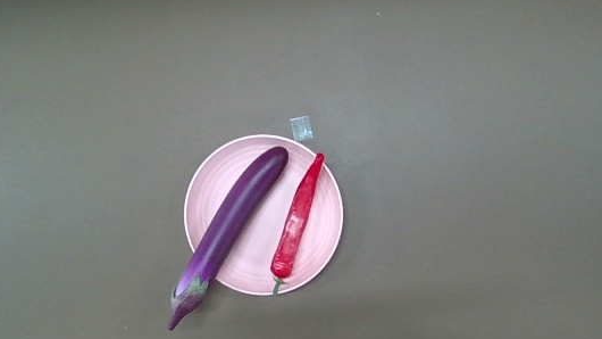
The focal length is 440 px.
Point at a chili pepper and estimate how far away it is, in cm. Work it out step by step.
Pixel: (298, 214)
Edges: (273, 292), (317, 153)
Span in pixels = sqrt((317 - 273)^2 + (292 - 153)^2) = 146 px
True span: about 17.7 cm
Distance = focal length * true span / span in pixels = 440 * 17.7 / 146 = 53.3 cm
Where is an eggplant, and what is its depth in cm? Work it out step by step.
Pixel: (258, 179)
Edges: (170, 317), (277, 147)
Span in pixels = sqrt((277 - 170)^2 + (317 - 147)^2) = 201 px
True span: about 23.6 cm
Distance = focal length * true span / span in pixels = 440 * 23.6 / 201 = 51.7 cm
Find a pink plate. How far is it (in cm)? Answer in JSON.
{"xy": [245, 271], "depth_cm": 55.4}
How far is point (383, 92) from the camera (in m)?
0.55
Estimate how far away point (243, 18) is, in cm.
56.2
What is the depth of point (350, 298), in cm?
55.9
